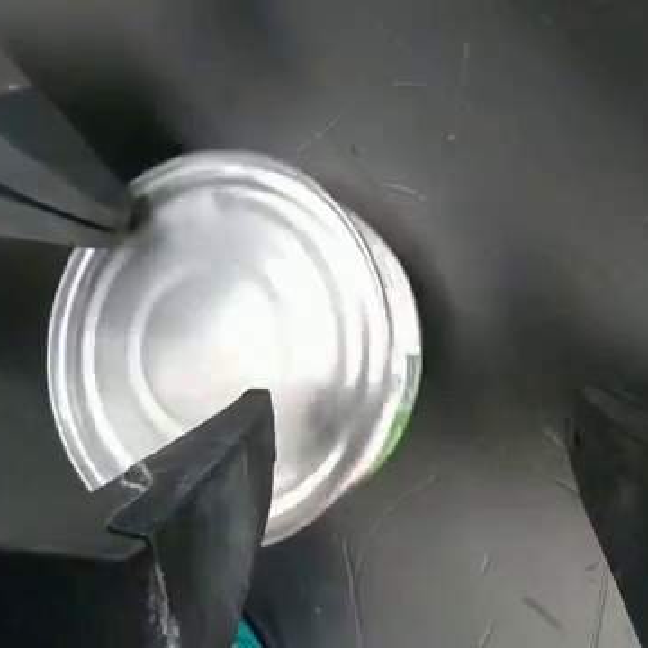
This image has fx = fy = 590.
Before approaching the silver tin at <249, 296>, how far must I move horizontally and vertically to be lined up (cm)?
Left: 4.1 cm / up: 1.3 cm

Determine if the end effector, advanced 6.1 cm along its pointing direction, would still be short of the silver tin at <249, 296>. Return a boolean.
False

